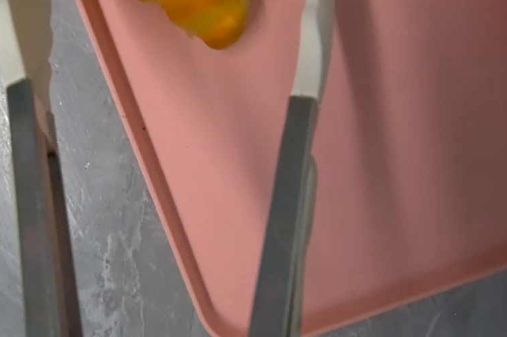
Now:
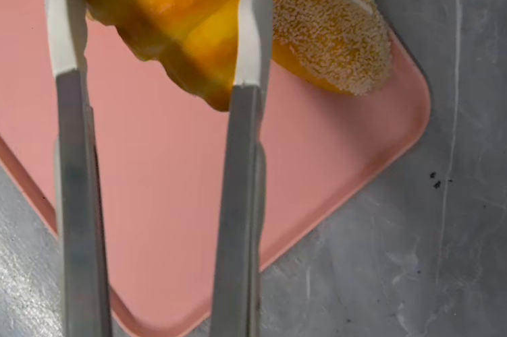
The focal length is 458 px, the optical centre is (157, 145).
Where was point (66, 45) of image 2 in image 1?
moved
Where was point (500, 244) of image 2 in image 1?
out of view
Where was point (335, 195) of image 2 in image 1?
out of view
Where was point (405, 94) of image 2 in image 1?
out of view
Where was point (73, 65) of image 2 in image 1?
moved
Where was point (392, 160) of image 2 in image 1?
out of view
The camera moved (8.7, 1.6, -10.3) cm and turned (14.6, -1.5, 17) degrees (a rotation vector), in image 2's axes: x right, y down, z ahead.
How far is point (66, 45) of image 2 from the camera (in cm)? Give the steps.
Same point in image 1: it moved, so can't triangulate
Estimated depth ≈ 10.8 cm
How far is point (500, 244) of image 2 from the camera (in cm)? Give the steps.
Same point in image 1: out of view, so can't triangulate
Estimated depth ≈ 34.1 cm
